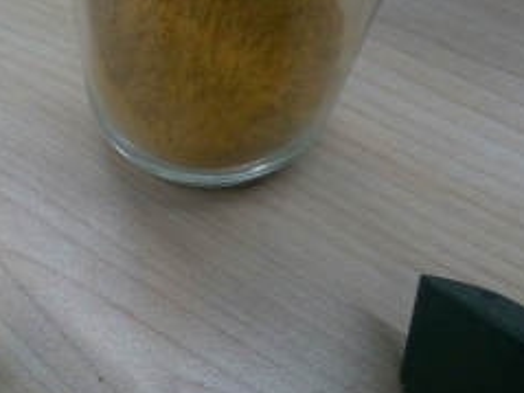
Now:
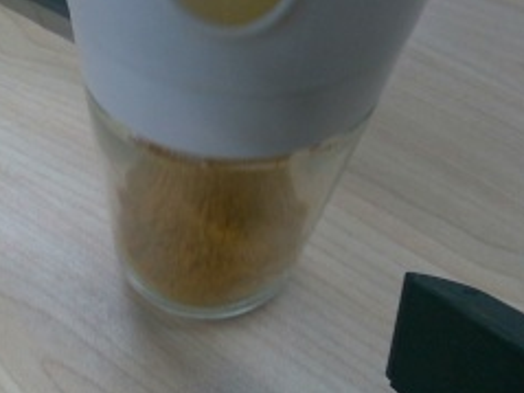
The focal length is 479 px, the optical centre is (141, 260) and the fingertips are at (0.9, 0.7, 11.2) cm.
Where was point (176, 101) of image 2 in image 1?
out of view
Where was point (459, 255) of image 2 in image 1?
out of view
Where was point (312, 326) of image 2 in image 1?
[349, 197]
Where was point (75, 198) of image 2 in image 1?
[39, 63]
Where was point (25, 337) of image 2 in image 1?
out of view
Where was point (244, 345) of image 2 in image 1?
[263, 223]
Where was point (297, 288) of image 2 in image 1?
[326, 153]
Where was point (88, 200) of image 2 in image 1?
[56, 64]
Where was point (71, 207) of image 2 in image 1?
[32, 72]
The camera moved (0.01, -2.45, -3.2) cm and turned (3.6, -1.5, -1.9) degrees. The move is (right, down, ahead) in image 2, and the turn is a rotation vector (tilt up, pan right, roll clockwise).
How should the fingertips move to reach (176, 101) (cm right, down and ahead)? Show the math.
Match in image 1: out of view, so can't triangulate
Depth by eye ≈ 7.7 cm
Right of the camera = (x - centre x) · depth / focal length = (176 - 141) · 7.7 / 479 = 0.6 cm
Down from the camera = (y - centre y) · depth / focal length = (101 - 260) · 7.7 / 479 = -2.6 cm
From the fingertips = (right, down, depth) - fingertips = (0.6, -2.6, 7.7) - (0.9, 0.7, 11.2) = (-0.3, -3.3, -3.5) cm
Between the fingers? no
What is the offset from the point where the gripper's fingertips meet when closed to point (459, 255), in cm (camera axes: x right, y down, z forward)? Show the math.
Match in image 1: out of view, so can't triangulate
Depth by eye ≈ 14.5 cm
Right of the camera = (x - centre x) · depth / focal length = (459 - 141) · 14.5 / 479 = 9.6 cm
Down from the camera = (y - centre y) · depth / focal length = (255 - 260) · 14.5 / 479 = -0.2 cm
From the fingertips = (right, down, depth) - fingertips = (9.6, -0.2, 14.5) - (0.9, 0.7, 11.2) = (8.7, -0.9, 3.3) cm
Between the fingers? no
